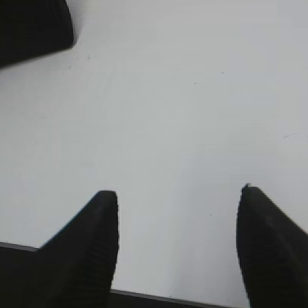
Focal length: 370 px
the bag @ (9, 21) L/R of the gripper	left
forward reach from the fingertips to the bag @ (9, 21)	13 inches
